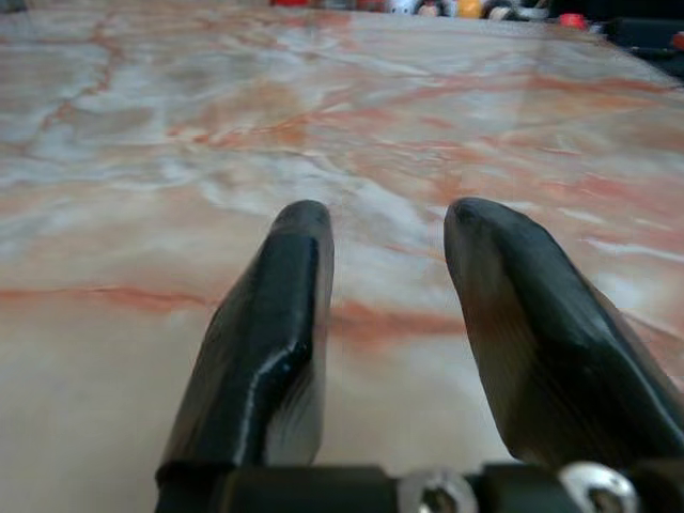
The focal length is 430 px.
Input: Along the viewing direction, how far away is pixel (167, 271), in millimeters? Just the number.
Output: 181
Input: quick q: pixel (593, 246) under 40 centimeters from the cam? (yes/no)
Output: yes
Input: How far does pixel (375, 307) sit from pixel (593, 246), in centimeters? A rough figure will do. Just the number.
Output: 12
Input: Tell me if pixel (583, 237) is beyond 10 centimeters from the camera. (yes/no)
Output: yes
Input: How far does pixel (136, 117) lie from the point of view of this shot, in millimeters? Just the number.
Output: 320
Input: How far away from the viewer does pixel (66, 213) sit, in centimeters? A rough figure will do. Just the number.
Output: 22
